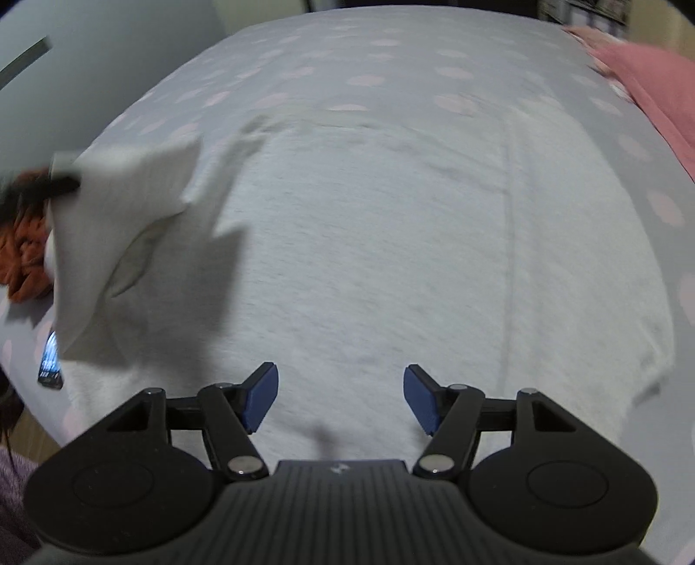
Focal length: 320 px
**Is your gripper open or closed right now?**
Open

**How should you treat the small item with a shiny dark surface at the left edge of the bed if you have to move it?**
Gently, without squeezing or dropping it

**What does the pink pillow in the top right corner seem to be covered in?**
Fabric

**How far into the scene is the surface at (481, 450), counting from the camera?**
169 mm

